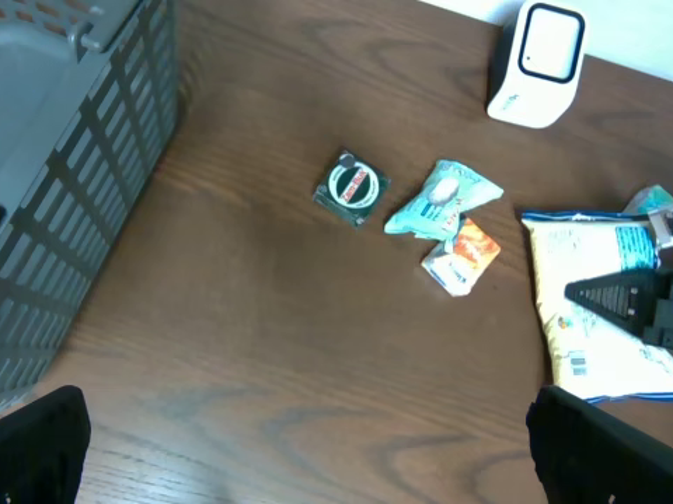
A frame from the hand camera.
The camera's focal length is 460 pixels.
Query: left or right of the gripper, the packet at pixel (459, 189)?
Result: Right
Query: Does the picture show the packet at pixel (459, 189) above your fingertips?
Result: Yes
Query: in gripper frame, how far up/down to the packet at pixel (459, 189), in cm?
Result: Down 8.5 centimeters
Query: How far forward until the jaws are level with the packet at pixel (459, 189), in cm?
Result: Roughly 40.7 centimeters
